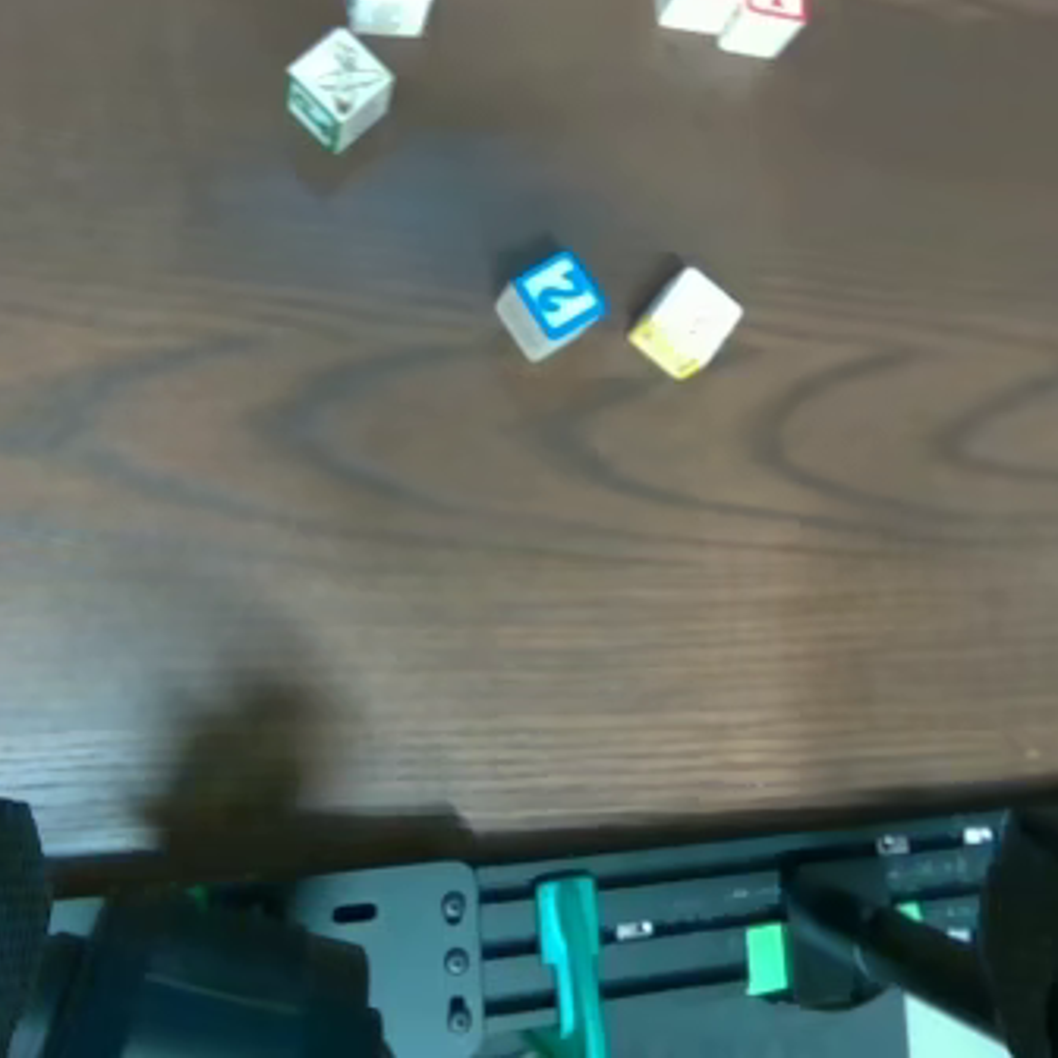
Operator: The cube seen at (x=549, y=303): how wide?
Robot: roughly 0.038 meters
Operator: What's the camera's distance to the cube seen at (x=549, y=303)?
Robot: roughly 0.407 meters
